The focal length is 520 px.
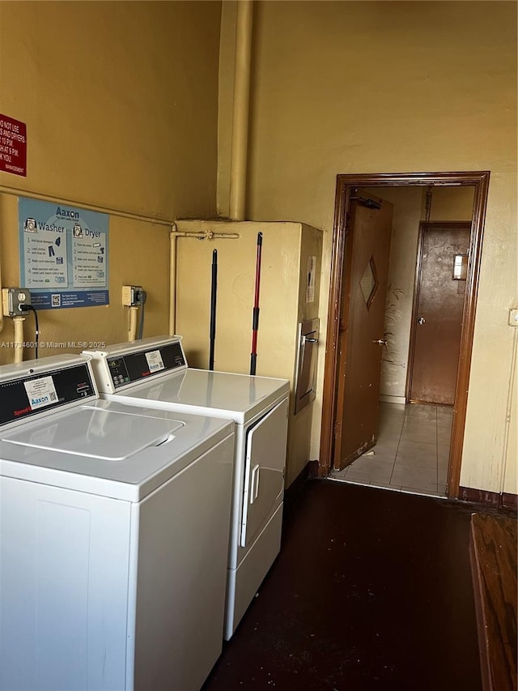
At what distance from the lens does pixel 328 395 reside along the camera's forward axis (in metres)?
3.56

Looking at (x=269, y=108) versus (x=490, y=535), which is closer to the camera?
(x=490, y=535)

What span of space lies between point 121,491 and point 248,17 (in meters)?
2.99

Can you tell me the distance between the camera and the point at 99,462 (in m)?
1.36

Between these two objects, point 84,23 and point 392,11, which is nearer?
point 84,23

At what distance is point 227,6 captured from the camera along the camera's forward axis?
11.3ft

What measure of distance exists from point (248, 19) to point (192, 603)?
314 cm

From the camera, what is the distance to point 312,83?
11.0ft

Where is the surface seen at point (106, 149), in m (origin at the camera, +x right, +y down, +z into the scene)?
(-0.70, -0.89, 2.38)

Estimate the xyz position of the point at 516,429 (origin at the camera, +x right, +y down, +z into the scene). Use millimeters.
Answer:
(1585, 518, 3205)

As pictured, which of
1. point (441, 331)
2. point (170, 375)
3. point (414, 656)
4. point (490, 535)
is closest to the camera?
point (490, 535)

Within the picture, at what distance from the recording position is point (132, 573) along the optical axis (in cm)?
126

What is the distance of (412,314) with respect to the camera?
5730 millimetres

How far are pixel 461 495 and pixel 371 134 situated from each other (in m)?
2.37

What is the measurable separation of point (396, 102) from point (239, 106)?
98cm

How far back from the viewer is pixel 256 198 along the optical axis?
11.6ft

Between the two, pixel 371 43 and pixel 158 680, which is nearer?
pixel 158 680

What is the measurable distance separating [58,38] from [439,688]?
281 cm

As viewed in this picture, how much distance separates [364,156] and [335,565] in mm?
2420

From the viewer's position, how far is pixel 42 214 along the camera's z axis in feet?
6.65

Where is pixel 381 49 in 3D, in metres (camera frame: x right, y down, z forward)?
(0.76, -1.82, 3.21)

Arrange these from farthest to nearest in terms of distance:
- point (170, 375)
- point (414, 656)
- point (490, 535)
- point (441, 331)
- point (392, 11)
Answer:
1. point (441, 331)
2. point (392, 11)
3. point (170, 375)
4. point (414, 656)
5. point (490, 535)

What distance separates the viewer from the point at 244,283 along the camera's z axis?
303 cm
